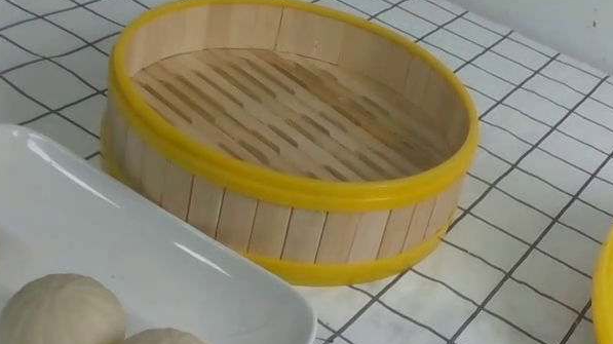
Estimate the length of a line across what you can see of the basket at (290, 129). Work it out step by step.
Real size ≈ 22.3 cm
Edge pixels: (124, 32), (450, 219)
Size in pixels = √((450 - 124)² + (219 - 32)²) = 376 px
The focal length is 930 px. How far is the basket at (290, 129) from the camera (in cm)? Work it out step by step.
Depth = focal length × real size / size in pixels = 930 × 22.3 / 376 = 55.2 cm
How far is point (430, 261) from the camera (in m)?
0.547
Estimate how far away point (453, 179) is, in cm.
51.4
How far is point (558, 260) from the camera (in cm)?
57.5
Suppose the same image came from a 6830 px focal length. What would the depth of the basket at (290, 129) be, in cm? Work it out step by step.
Depth = focal length × real size / size in pixels = 6830 × 22.3 / 376 = 405.1 cm
